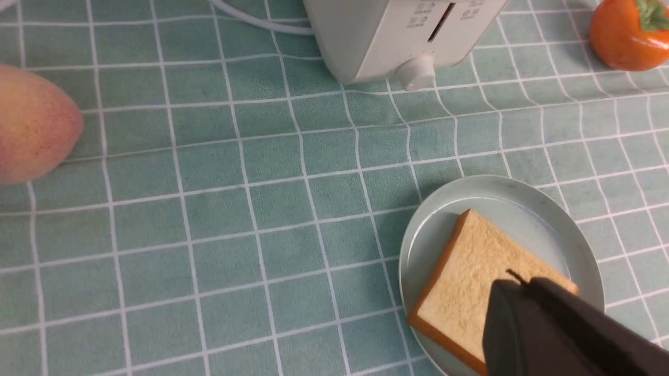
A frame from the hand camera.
**Tell me how much more distant the spot at pixel (x=473, y=161) is than the spot at pixel (x=522, y=270).
[1] 2.9 cm
[2] 7.9 cm
[3] 4.8 cm**
2

**Which is further into the scene, the spot at pixel (x=176, y=263) or the spot at pixel (x=504, y=43)?
[1] the spot at pixel (x=504, y=43)
[2] the spot at pixel (x=176, y=263)**
1

**Taking 40 cm as the threshold, is the spot at pixel (x=264, y=333) beyond it from the camera?
[1] No
[2] Yes**
1

**Need depth of the spot at pixel (x=9, y=340) from the camera.
[1] 40.7 cm
[2] 28.5 cm**
2

**Tell me the distance from the camera to the spot at pixel (x=182, y=314).
[1] 18.2 cm
[2] 32.1 cm**
2

**What's the length of the vector from the spot at pixel (x=504, y=43) to the spot at pixel (x=473, y=161)?
[1] 30.1 cm
[2] 15.1 cm**
2

